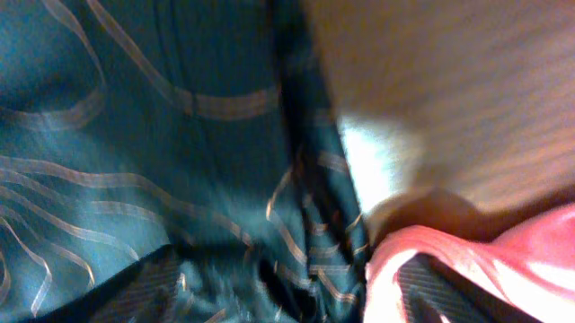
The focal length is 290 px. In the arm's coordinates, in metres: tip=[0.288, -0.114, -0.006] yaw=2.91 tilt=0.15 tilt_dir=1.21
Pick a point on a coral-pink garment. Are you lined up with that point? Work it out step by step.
Coral-pink garment: at (503, 251)
Where the gripper would land: (284, 267)
Offset right in the picture ≈ 0.064 m
Offset up in the picture ≈ 0.012 m
Picture right, in the arm's axes = (cos(yaw), sin(yaw)) = (cos(2.91), sin(2.91)) = (-0.973, 0.230)
Picture up, in the arm's axes = (-sin(yaw), cos(yaw)) = (-0.230, -0.973)
Move = offset right × picture right + offset up × picture up = 0.064 × (-0.973, 0.230) + 0.012 × (-0.230, -0.973) = (-0.065, 0.003) m
Goal = tip + move = (0.288, -0.114) + (-0.065, 0.003) = (0.223, -0.111) m
Distance to move = √((-0.065)² + 0.003²) = 0.065 m
Lined up (within 0.02 m)? 0.065 ≥ 0.02, so no
